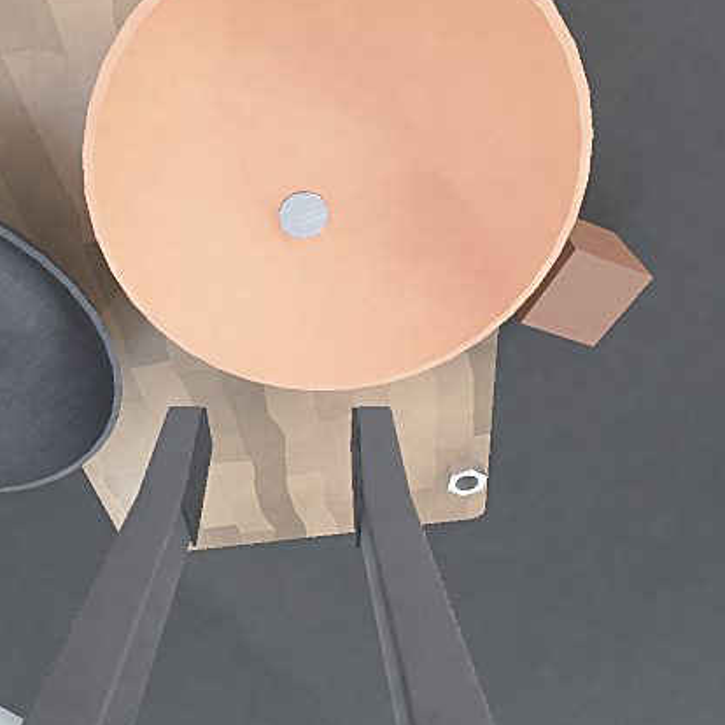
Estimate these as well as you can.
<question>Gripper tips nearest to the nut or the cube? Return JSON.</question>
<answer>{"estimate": "cube"}</answer>
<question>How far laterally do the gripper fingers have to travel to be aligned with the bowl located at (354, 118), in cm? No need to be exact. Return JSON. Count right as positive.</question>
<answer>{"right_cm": 2}</answer>
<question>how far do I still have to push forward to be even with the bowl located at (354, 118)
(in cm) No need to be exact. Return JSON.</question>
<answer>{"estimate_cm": 12}</answer>
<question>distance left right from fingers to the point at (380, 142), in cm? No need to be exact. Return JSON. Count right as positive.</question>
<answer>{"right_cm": 3}</answer>
